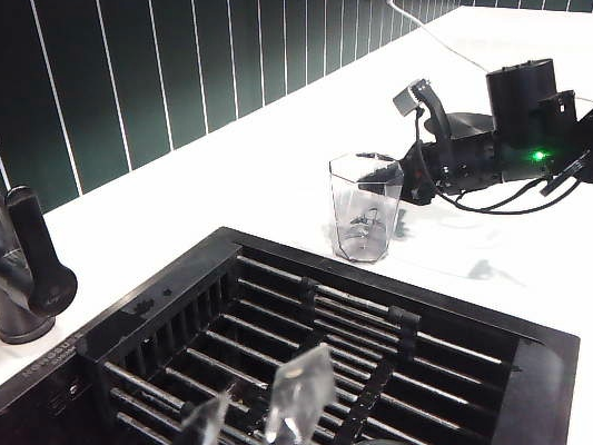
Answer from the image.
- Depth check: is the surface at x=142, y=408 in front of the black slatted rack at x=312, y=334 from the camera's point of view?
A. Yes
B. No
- A. Yes
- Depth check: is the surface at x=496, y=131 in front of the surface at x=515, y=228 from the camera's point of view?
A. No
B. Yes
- B. Yes
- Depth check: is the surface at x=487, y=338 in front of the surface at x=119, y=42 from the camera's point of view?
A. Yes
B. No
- A. Yes
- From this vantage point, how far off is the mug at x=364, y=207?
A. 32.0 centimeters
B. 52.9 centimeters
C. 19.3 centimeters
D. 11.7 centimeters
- B. 52.9 centimeters
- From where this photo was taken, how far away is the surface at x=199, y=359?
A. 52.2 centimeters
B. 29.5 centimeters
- A. 52.2 centimeters
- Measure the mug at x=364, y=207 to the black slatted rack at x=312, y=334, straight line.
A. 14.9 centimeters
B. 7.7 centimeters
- A. 14.9 centimeters
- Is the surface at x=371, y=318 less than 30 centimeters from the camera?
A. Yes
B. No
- B. No
